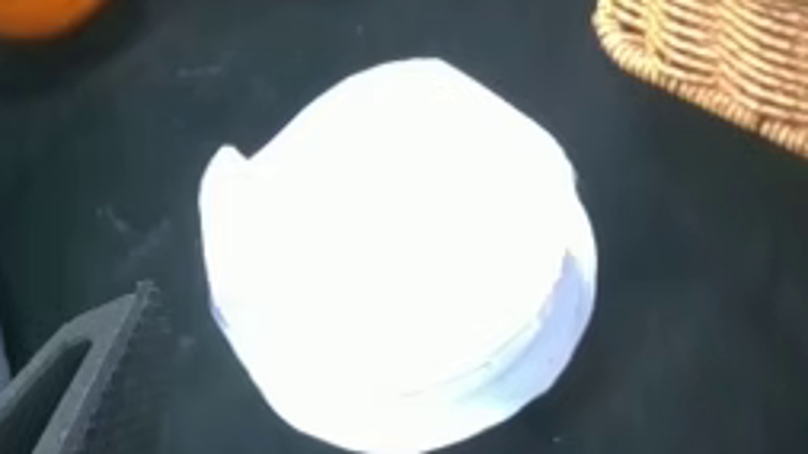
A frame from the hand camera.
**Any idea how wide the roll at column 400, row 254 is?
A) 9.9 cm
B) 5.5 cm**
A)

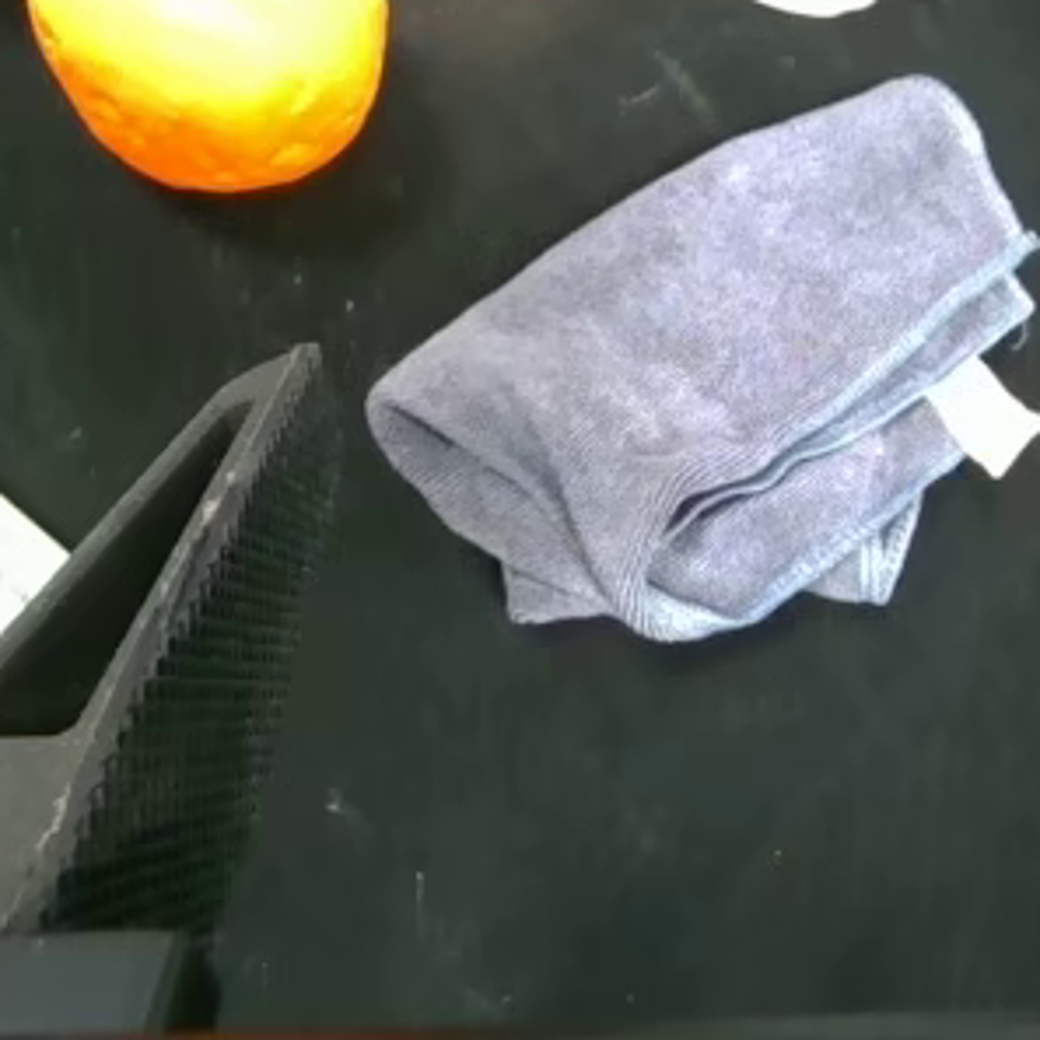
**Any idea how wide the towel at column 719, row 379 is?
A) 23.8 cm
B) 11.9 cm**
B)

